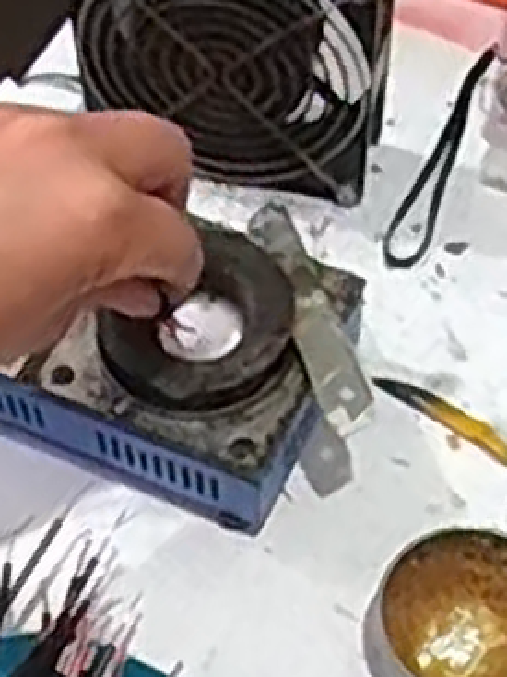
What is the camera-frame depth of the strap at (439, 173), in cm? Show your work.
Edge pixels: (497, 50), (389, 268)
Actual span across the view ≈ 10.4 cm
Span in the image = √((497 − 389)² + (268 − 50)²) = 243 px
Focal length ≈ 1340 px
Depth = focal length × actual span ÷ span in the image = 1340 × 10.4 ÷ 243 = 57.3 cm
